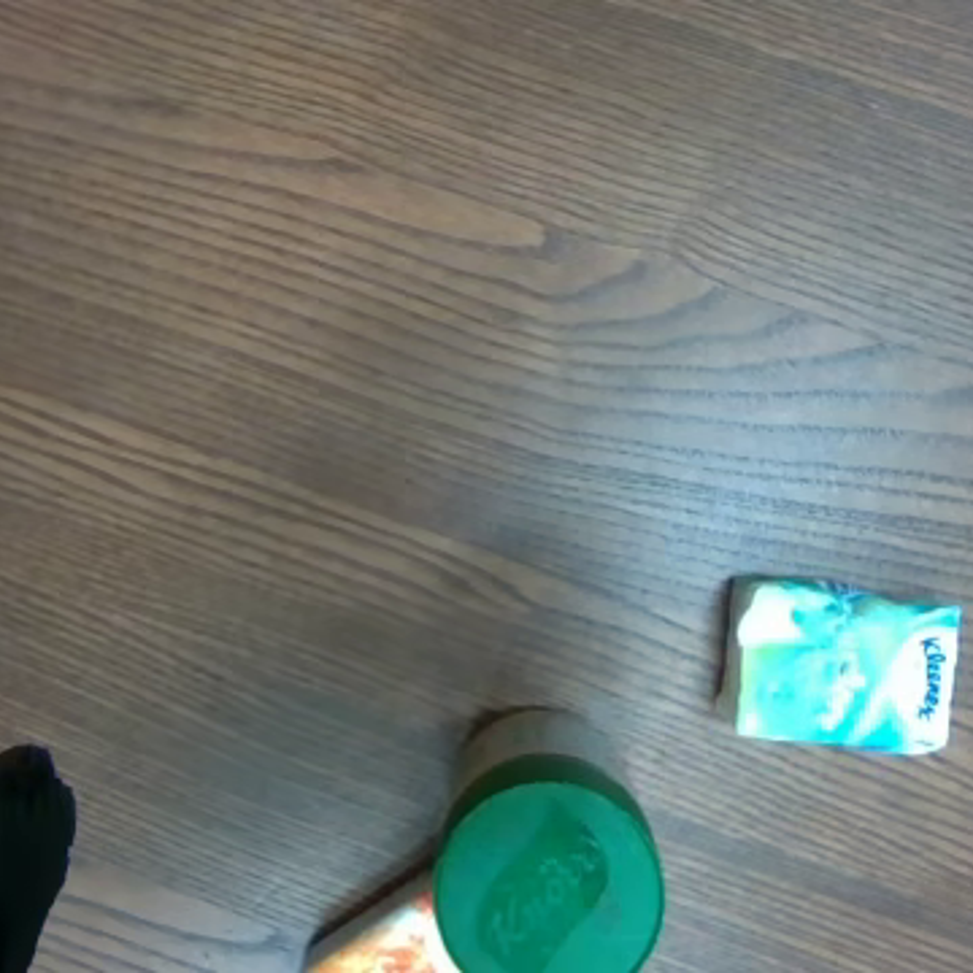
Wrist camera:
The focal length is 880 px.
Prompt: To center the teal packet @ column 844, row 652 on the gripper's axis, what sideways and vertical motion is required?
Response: Right 11.8 centimetres and down 10.7 centimetres.

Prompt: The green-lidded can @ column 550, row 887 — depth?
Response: 23.9 centimetres.

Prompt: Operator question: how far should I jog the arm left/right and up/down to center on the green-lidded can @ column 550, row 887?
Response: Right 1.6 centimetres and down 13.1 centimetres.

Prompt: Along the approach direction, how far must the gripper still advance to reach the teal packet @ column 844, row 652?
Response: 17.0 centimetres.

